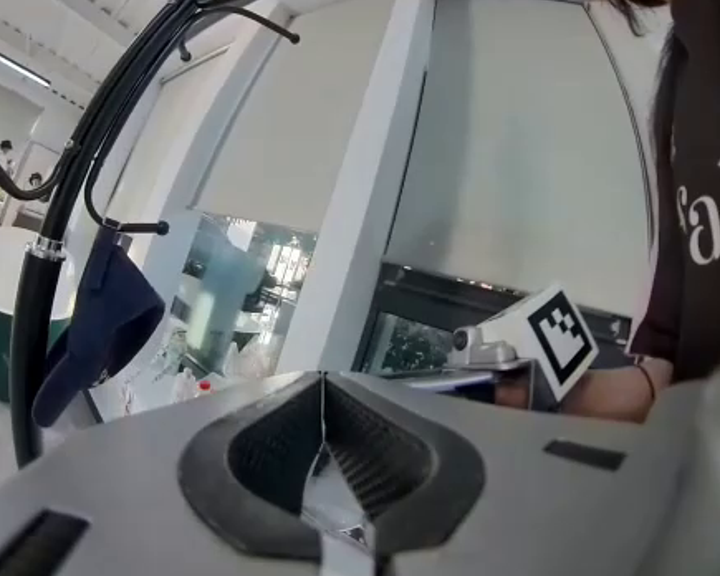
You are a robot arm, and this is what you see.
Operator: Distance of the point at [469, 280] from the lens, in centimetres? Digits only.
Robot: 64.8
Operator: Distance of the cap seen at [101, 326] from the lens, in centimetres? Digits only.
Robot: 20.5
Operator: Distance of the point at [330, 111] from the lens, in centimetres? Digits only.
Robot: 77.0
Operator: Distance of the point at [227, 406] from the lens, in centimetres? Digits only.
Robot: 7.5
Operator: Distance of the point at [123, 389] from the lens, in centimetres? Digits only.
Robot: 71.6
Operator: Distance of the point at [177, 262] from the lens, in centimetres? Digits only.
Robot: 95.5
